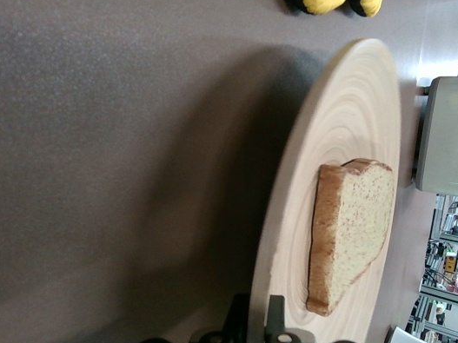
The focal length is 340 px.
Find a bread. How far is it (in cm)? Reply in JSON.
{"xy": [355, 200], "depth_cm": 25.4}
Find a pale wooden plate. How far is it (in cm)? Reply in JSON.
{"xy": [348, 118], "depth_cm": 25.0}
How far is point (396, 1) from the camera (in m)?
0.411
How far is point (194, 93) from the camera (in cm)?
15.2
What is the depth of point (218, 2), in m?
0.156
